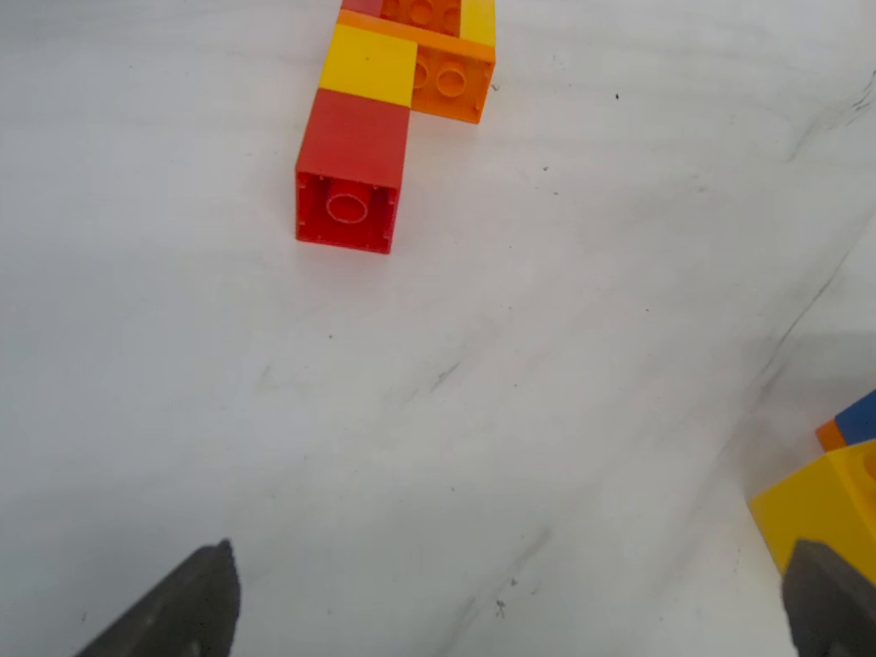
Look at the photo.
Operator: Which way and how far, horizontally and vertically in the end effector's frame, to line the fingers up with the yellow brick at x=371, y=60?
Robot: 0.052m to the left, 0.053m up
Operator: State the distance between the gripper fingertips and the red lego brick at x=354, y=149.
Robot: Around 0.129m
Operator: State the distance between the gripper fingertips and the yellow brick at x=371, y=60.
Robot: Around 0.173m
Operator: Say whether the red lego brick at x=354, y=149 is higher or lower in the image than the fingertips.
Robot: Higher
